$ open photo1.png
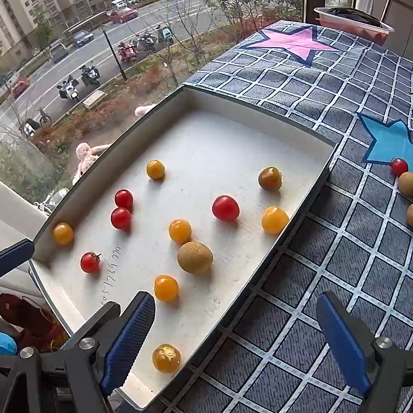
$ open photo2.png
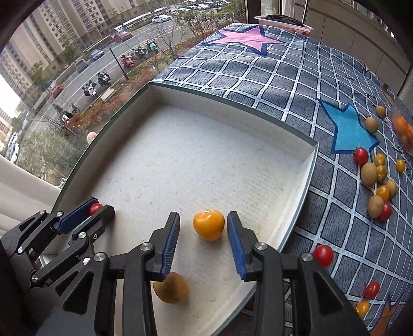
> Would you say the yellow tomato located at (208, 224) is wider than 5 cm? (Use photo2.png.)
No
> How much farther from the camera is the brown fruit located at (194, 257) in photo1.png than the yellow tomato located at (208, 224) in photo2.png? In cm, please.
7.5
